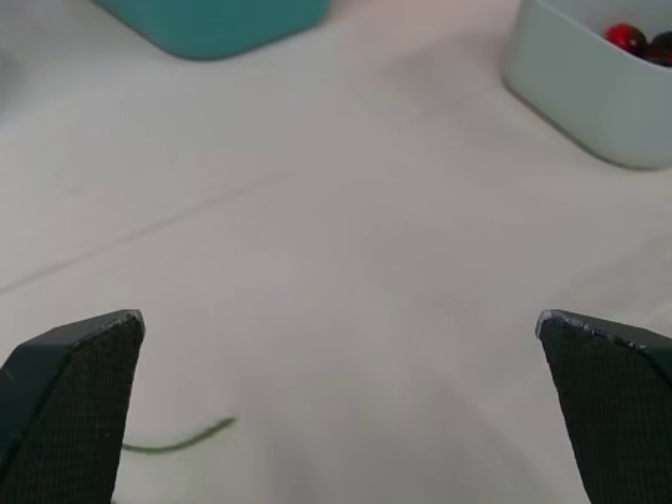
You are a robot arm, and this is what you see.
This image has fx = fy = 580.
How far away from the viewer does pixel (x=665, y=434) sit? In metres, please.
0.071
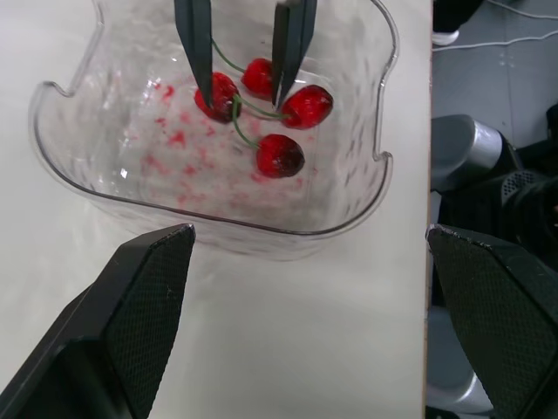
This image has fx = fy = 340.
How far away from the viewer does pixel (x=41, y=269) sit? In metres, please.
0.182
